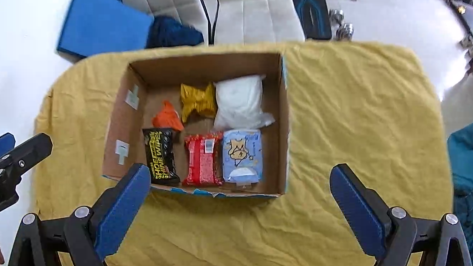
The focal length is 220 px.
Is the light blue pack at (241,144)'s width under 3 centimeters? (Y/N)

N

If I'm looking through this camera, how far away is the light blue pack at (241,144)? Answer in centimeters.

About 38.4 centimeters.

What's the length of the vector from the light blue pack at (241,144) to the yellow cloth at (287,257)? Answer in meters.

roughly 0.236 meters

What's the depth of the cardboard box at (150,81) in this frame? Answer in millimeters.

That's 497 millimeters.

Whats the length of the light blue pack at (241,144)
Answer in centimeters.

10.0 centimeters.

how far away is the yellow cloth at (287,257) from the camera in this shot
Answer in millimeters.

Maybe 327 millimeters.

